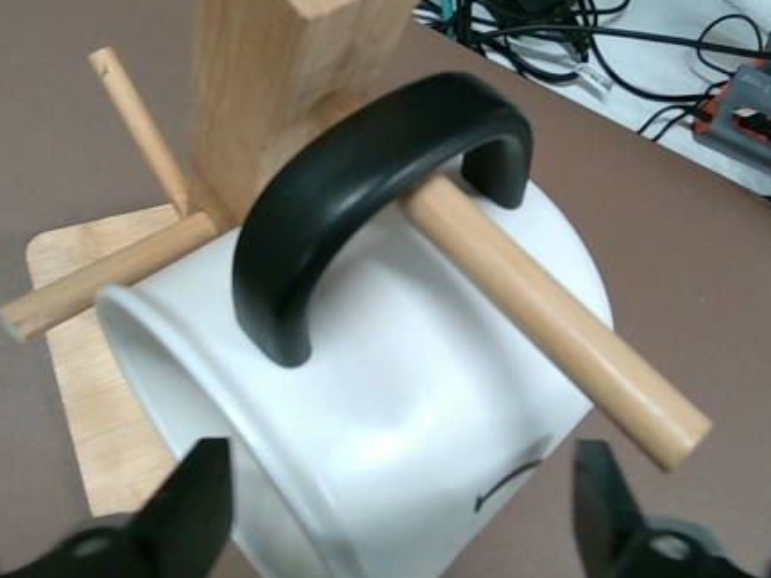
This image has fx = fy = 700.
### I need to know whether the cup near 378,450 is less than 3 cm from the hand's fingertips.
No

